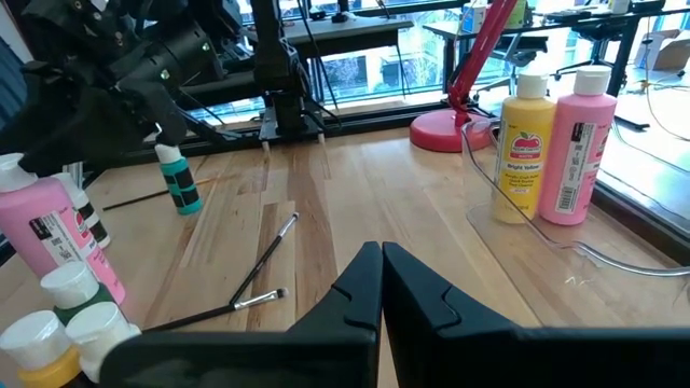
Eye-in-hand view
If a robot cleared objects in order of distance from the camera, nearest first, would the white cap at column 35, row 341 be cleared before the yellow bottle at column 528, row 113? yes
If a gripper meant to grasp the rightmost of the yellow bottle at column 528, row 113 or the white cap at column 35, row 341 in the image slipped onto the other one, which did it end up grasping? the white cap
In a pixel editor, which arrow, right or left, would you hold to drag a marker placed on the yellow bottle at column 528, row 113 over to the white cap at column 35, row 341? left
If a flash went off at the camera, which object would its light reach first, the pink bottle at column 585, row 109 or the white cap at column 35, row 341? the white cap
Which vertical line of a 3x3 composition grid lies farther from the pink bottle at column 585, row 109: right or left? left
